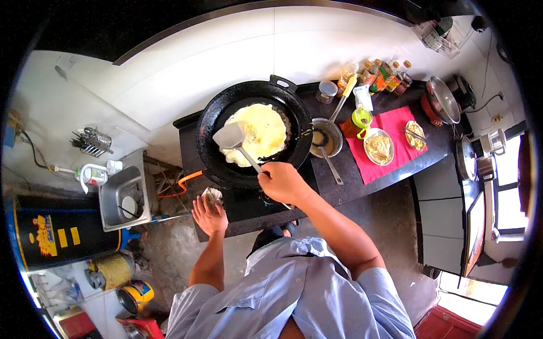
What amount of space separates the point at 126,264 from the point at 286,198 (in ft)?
5.814

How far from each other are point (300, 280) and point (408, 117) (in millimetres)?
972

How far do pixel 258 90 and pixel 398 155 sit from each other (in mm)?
704

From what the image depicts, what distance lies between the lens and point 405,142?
2.192 ft

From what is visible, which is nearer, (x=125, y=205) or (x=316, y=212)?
(x=316, y=212)

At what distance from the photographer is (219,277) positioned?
387 mm

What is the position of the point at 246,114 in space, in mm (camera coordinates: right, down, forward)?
(-70, -199, 567)

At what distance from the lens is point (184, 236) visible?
138.8 cm

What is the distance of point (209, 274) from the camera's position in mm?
375

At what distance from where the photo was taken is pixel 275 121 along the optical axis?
0.559 m

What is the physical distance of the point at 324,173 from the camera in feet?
2.210

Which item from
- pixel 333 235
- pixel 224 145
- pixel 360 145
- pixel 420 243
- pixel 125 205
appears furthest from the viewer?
pixel 420 243

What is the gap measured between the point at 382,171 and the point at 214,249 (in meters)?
0.744

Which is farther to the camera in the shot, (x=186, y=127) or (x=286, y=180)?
(x=186, y=127)

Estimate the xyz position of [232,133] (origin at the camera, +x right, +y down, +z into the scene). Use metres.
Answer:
(-0.111, -0.131, 0.545)

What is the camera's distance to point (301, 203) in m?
0.347

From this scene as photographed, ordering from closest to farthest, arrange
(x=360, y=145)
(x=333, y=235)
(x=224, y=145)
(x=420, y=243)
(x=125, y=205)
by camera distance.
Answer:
(x=333, y=235), (x=224, y=145), (x=360, y=145), (x=125, y=205), (x=420, y=243)

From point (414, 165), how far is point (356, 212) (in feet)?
2.310

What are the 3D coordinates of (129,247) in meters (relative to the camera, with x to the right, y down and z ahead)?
(-1.453, 0.784, 1.285)

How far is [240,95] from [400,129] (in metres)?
0.797

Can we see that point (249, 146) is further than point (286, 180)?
Yes

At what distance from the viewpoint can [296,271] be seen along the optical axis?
32.6cm

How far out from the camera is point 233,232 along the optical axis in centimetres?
64.0
